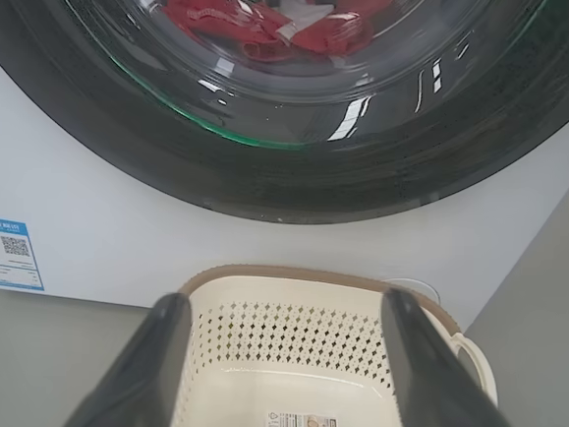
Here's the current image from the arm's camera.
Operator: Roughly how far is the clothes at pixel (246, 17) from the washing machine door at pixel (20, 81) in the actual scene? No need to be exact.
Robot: 190 mm
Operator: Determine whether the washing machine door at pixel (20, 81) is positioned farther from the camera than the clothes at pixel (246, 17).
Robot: no
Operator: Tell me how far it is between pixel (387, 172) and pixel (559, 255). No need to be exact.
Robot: 612 mm
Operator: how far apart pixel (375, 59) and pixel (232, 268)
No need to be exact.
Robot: 246 mm
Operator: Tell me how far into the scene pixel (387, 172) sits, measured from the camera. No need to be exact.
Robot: 386 mm
